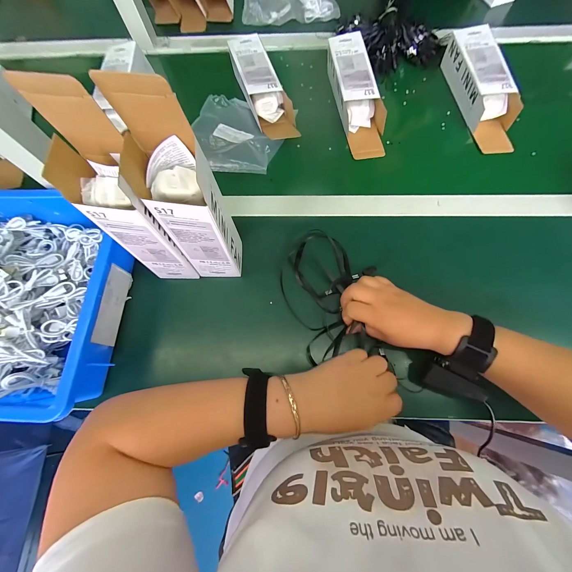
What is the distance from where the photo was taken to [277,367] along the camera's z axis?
0.345 m

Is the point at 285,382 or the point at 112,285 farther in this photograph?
the point at 112,285

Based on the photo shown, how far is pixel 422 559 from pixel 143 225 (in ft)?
1.104

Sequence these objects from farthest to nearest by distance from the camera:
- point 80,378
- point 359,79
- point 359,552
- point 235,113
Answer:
point 235,113 → point 359,79 → point 80,378 → point 359,552

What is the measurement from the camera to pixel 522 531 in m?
0.167

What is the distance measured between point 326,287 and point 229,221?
16.6cm

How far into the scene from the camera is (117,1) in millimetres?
502

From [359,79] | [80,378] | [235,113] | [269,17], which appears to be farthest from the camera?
[269,17]

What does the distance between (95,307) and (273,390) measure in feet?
0.767

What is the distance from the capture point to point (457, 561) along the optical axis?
159 millimetres

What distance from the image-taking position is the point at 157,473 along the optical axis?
225mm

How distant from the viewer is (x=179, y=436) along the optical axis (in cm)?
25.0

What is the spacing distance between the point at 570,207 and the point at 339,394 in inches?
19.34

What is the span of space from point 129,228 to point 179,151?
92mm

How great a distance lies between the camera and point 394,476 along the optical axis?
204 mm

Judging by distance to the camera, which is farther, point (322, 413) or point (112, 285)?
point (112, 285)

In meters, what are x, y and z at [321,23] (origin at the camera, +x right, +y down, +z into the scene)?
(0.083, -0.617, 0.584)

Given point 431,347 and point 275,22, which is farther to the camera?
point 275,22

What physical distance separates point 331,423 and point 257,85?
527mm

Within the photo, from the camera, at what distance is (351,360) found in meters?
0.281

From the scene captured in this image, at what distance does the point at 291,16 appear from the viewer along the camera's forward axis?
578mm

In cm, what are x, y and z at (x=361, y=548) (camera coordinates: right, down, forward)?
(5.0, 17.5, 16.6)

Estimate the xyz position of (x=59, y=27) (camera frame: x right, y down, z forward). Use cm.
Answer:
(-72.3, -82.6, 79.5)
